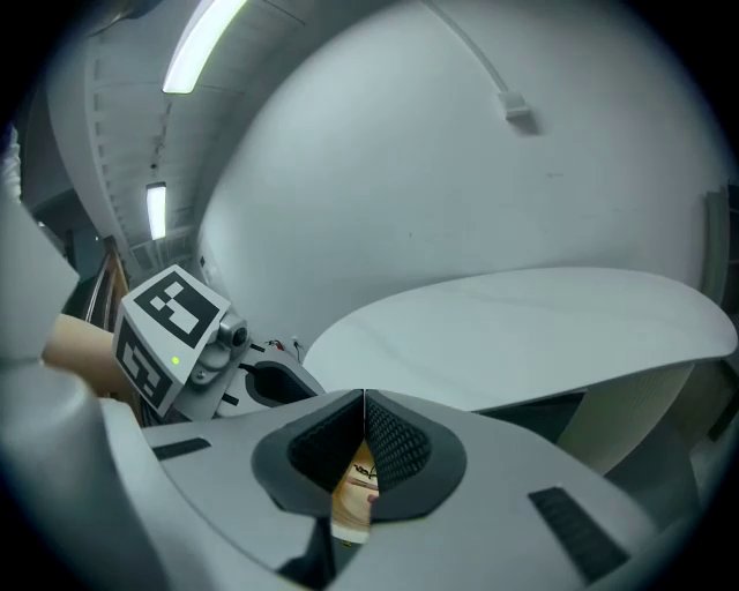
> I'm trying to figure out if the point at x=344, y=201 or the point at x=498, y=406 is closer to the camera. Which? Use a full sentence.
Of the two, the point at x=344, y=201 and the point at x=498, y=406, the one nearest the camera is the point at x=498, y=406.
> I'm trying to figure out if the point at x=249, y=210 or the point at x=230, y=275 is closer to the camera. Which? Use a full sentence.
Of the two, the point at x=249, y=210 and the point at x=230, y=275, the one nearest the camera is the point at x=249, y=210.
> I'm trying to figure out if the point at x=246, y=204 or the point at x=315, y=247 is closer to the camera. Which? Use a full sentence.
Of the two, the point at x=246, y=204 and the point at x=315, y=247, the one nearest the camera is the point at x=315, y=247.
> what is distance between the point at x=426, y=319 and the point at x=249, y=210
Give it in inches. Use a full sentence.
A string stretched from the point at x=426, y=319 to the point at x=249, y=210 would measure 57.7in.
> How far off is the point at x=426, y=319 from whoever took this picture in inches? Use a full sentence.
From the viewpoint of this photo, the point at x=426, y=319 is 17.8in away.
> Can you measure the point at x=230, y=275 to the point at x=344, y=201 in inches? Use a full sentence.
Measured in 3D, the distance from the point at x=230, y=275 to the point at x=344, y=201 is 70.0in.
> If I drew a straight line from the point at x=498, y=406 to the point at x=246, y=204, how long would it be in inches? Use a full sentence.
The straight-line distance between the point at x=498, y=406 and the point at x=246, y=204 is 67.5in.
